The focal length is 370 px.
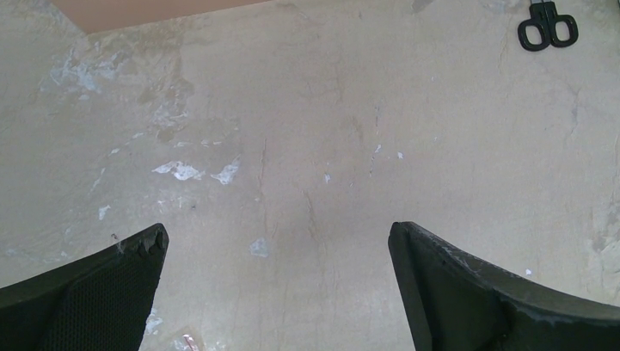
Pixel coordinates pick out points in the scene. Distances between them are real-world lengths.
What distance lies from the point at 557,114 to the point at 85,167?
1.443 ft

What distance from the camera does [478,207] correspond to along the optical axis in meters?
0.347

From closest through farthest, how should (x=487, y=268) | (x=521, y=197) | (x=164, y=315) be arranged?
(x=487, y=268)
(x=164, y=315)
(x=521, y=197)

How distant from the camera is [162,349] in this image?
30.3 cm

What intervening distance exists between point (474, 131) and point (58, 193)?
37.2 centimetres

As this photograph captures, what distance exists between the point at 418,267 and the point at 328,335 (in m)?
0.221

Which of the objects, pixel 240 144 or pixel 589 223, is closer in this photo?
pixel 240 144

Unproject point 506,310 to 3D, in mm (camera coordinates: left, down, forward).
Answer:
(-40, 28, 76)

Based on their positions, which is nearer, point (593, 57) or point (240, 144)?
point (240, 144)

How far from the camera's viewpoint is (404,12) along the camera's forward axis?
350 millimetres

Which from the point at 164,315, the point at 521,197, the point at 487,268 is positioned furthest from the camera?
the point at 521,197

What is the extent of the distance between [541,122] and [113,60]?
402 mm

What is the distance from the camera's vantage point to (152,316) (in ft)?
0.997

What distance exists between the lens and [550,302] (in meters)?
0.073

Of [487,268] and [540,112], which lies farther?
[540,112]

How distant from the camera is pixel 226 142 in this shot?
321 mm

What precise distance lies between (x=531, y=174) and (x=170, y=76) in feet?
1.142

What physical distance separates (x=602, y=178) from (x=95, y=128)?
18.78 inches

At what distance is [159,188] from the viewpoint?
311mm

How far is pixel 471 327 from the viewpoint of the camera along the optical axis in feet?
0.301

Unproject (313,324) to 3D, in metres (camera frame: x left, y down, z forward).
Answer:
(-0.003, 0.129, 0.321)

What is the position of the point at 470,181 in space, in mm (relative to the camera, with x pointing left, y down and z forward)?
(-151, 6, 348)

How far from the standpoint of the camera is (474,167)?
34.9 centimetres
